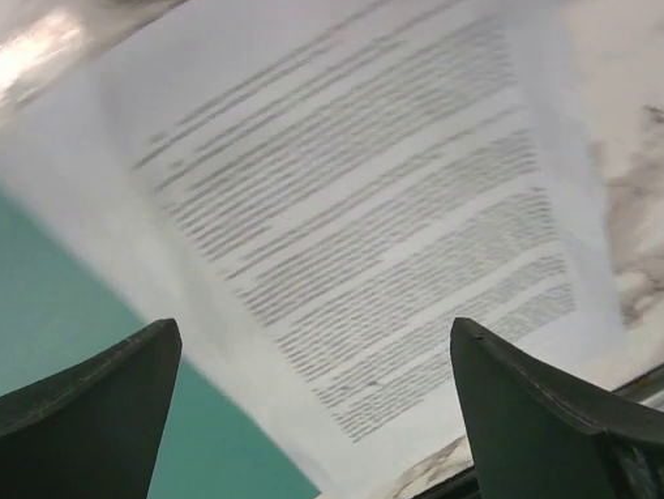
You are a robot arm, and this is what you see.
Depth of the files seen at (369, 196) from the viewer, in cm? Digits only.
24.8
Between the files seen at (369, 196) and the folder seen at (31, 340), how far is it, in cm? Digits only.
17.5
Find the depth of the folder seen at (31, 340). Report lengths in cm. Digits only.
24.1
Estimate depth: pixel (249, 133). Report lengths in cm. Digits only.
22.0
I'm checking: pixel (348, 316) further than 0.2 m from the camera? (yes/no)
Yes
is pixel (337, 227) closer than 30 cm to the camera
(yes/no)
Yes
